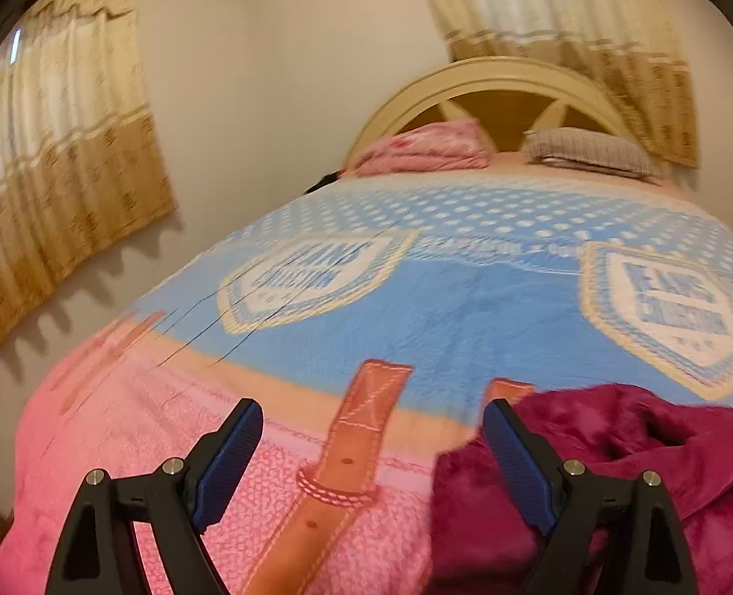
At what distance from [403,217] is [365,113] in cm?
132.9

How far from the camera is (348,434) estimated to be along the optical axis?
0.219 m

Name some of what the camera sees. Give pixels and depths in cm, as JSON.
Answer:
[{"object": "pink-and-blue blanket", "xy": [418, 322], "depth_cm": 31.8}, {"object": "pink folded cloth", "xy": [423, 149], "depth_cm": 114.0}]

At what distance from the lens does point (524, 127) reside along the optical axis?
4.032 feet

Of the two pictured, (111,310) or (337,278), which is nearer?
(337,278)

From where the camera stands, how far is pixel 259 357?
0.320 metres

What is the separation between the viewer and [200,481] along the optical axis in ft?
0.192

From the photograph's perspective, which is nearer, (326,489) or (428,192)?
(326,489)

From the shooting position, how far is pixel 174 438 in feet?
0.749

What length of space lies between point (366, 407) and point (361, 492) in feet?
0.248

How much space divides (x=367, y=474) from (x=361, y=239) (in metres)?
0.442

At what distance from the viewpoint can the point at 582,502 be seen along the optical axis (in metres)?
0.046

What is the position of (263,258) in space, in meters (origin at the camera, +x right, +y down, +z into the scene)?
(-0.206, -0.079, 0.589)

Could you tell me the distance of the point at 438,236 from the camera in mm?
517

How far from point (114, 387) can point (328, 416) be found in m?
0.323

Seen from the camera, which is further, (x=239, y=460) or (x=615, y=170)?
(x=615, y=170)

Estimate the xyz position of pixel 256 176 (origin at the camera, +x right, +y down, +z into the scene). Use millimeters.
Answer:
(-710, -791, 1816)

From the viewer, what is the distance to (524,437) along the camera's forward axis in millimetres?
76
